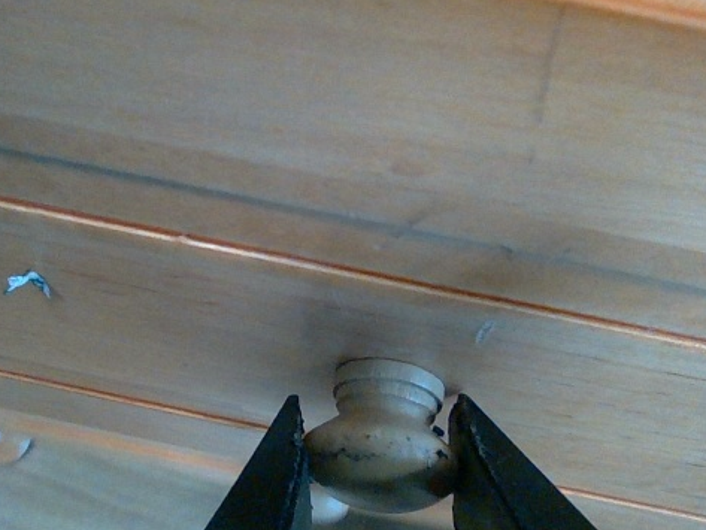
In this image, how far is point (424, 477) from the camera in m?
0.083

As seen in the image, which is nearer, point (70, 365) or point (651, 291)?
point (651, 291)

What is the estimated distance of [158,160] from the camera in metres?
0.059

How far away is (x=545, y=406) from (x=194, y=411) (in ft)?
0.225

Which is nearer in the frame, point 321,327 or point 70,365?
point 321,327

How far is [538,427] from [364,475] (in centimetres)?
3.5

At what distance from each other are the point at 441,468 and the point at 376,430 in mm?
12

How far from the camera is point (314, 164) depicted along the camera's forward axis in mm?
57

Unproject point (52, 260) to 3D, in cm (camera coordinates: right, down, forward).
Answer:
(-4.0, -0.1, 7.6)

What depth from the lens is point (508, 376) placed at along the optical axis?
0.087m

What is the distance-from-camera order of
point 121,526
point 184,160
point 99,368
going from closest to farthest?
point 184,160
point 99,368
point 121,526

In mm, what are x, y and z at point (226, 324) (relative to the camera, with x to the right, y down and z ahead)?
(-18, 9, 85)

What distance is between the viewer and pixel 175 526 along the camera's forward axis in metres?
0.372

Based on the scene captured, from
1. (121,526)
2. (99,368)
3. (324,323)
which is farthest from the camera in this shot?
(121,526)

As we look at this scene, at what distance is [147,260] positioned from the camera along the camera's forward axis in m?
0.073

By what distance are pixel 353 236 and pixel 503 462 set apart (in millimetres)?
39

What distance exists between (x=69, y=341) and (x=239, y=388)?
0.030 meters

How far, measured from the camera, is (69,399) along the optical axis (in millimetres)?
129

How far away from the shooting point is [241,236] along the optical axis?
6.7 cm

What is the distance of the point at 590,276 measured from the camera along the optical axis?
0.215ft

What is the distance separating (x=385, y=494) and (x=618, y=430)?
0.133 ft

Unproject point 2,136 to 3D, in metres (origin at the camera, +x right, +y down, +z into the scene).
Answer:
(-0.037, -0.013, 0.060)

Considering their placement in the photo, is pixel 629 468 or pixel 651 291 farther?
pixel 629 468
